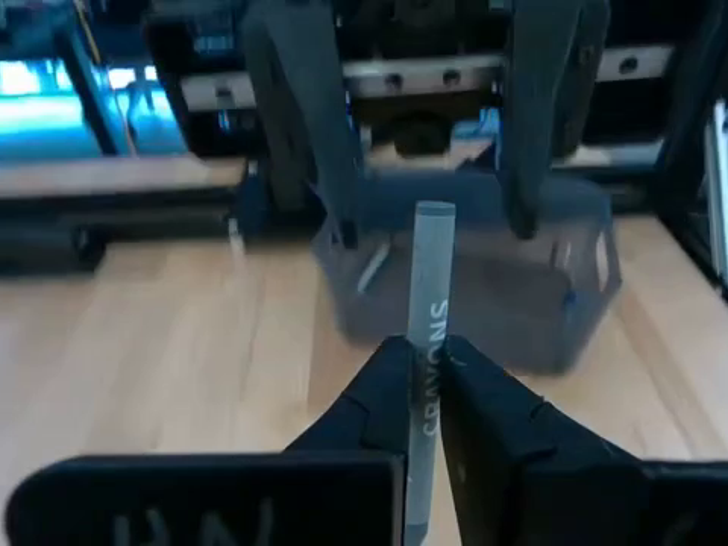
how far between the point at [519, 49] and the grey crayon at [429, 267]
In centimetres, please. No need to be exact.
9 centimetres
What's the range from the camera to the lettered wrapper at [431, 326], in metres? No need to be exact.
0.10 metres
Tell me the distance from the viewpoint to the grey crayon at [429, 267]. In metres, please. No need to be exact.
0.10 metres
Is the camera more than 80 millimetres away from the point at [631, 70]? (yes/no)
yes
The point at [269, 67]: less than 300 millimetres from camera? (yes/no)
yes
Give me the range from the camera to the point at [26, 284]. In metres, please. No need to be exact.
0.45 metres
